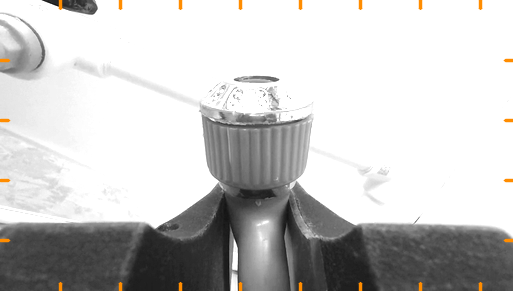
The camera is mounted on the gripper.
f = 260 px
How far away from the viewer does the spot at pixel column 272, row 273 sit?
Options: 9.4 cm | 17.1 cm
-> 9.4 cm
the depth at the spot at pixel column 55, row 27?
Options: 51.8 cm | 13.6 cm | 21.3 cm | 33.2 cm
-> 13.6 cm
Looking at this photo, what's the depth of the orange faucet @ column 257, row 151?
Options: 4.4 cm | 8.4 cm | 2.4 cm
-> 8.4 cm
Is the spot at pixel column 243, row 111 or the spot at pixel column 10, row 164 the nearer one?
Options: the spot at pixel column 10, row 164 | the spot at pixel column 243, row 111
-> the spot at pixel column 243, row 111
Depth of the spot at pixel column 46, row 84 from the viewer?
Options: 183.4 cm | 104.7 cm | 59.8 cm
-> 59.8 cm
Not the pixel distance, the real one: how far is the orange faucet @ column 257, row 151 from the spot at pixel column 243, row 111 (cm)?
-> 1.4 cm
